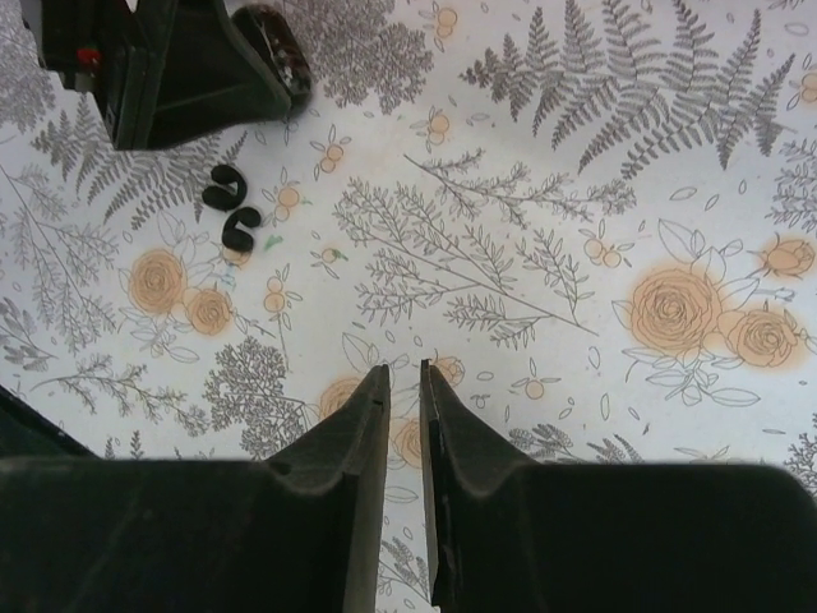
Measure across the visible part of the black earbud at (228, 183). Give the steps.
Real size ≈ 2.5 cm
Opposite edges: (218, 208), (234, 169)
Size in pixels = √((234 − 218)² + (208 − 169)²) = 42 px
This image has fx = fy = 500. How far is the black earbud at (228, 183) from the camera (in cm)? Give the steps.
Distance = focal length × real size ÷ size in pixels = 500 × 2.5 ÷ 42 = 29.8 cm
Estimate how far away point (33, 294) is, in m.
0.324
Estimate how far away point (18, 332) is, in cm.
32.5
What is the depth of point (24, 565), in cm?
3.0
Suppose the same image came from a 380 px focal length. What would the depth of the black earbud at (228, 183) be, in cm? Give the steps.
Distance = focal length × real size ÷ size in pixels = 380 × 2.5 ÷ 42 = 22.6 cm
